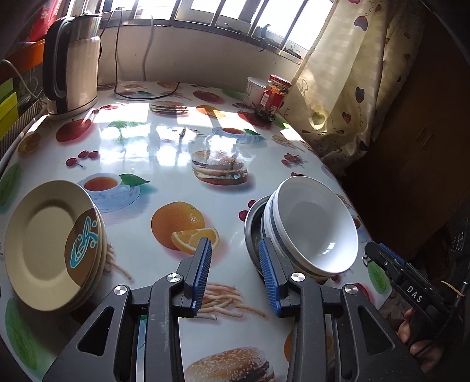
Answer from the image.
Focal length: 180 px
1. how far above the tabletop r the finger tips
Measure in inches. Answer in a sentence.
To bring its tips level with the tabletop, the hand must descend 3 inches.
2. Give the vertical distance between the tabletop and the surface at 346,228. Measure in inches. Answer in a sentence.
Relative to the tabletop, the height of the surface at 346,228 is 3 inches.
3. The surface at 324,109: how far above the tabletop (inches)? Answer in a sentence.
The surface at 324,109 is 4 inches above the tabletop.
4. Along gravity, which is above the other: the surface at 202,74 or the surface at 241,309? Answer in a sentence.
Of the surface at 202,74 and the surface at 241,309, the surface at 202,74 is higher.
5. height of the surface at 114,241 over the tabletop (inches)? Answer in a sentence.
Measured up from the tabletop, the surface at 114,241 is at 0 inches.
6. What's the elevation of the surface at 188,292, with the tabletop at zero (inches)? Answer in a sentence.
The surface at 188,292 is 4 inches above the tabletop.
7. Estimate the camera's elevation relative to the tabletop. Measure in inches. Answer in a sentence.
The camera is 7 inches above the tabletop.
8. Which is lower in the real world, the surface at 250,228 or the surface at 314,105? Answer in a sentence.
Of the surface at 250,228 and the surface at 314,105, the surface at 250,228 is lower.
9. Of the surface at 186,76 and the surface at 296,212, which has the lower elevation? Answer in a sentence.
Of the surface at 186,76 and the surface at 296,212, the surface at 186,76 is lower.
